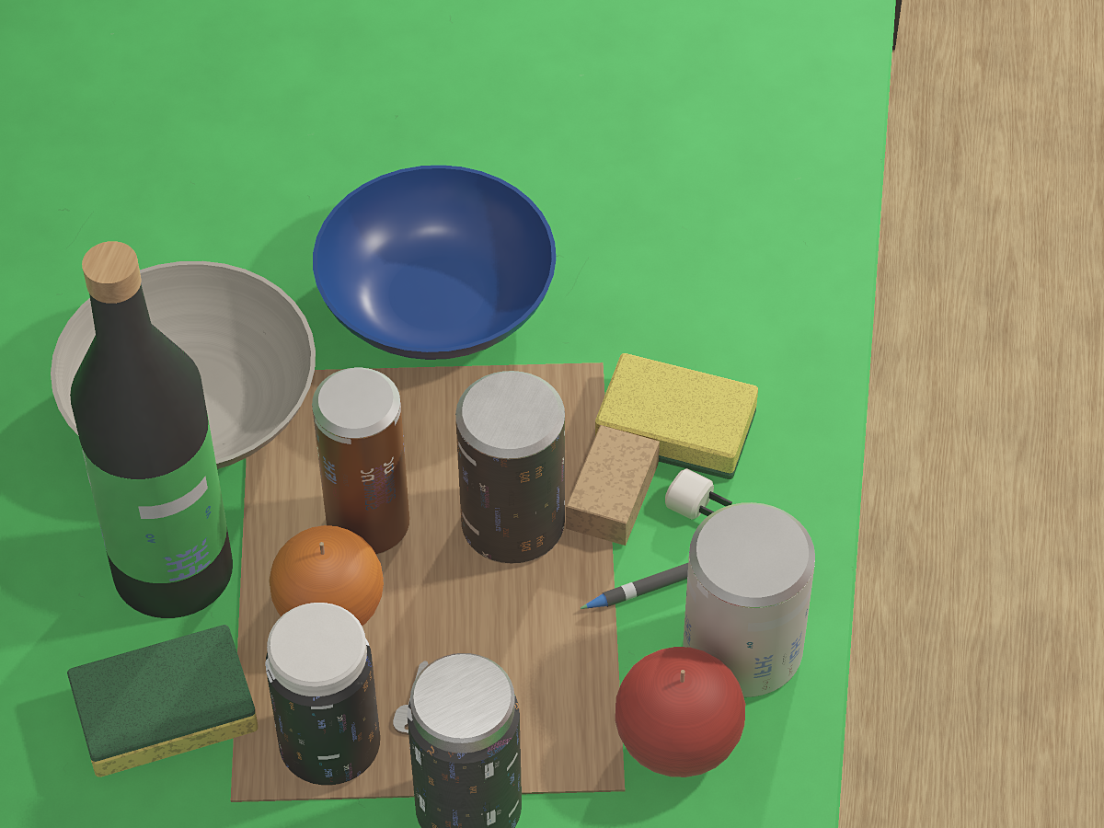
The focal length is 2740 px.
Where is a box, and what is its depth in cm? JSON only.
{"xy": [612, 485], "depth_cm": 173.6}
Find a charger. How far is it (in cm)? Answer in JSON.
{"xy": [692, 495], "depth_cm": 173.9}
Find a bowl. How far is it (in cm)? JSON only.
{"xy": [434, 261], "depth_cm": 187.5}
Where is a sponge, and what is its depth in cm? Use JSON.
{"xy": [162, 700], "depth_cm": 164.3}
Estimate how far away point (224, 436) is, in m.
1.787
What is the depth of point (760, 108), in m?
1.968
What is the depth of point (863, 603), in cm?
271.6
